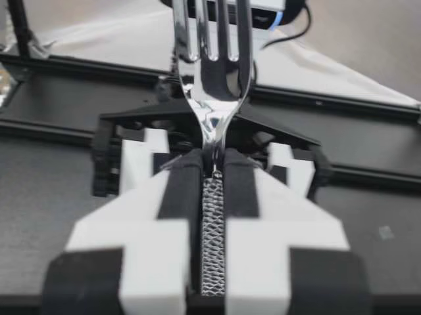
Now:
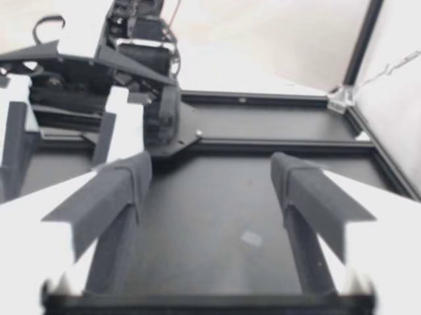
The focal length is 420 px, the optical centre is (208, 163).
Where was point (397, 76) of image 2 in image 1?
out of view
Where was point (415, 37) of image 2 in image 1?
out of view
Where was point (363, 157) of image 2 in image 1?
out of view
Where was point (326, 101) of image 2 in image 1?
[417, 115]
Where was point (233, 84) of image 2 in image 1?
[310, 77]
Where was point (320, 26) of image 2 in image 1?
out of view
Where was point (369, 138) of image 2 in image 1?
out of view
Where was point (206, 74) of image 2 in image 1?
[280, 61]
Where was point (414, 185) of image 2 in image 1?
out of view
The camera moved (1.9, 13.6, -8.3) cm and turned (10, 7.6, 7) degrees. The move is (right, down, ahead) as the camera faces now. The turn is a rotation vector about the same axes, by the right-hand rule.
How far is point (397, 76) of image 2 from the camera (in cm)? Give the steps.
Same point in image 1: out of view, so can't triangulate
Depth by eye ≈ 71.7 cm
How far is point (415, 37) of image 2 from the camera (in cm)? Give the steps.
Same point in image 1: out of view, so can't triangulate
Depth by eye ≈ 66.7 cm
